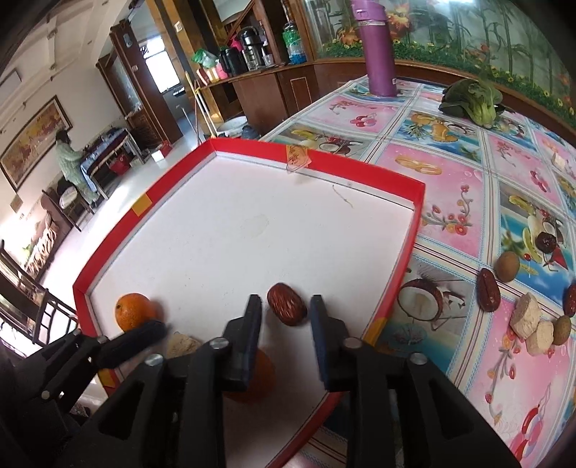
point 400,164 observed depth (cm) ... 21
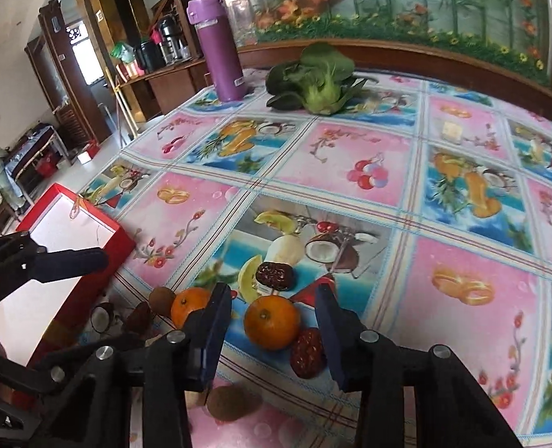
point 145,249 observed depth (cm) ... 22
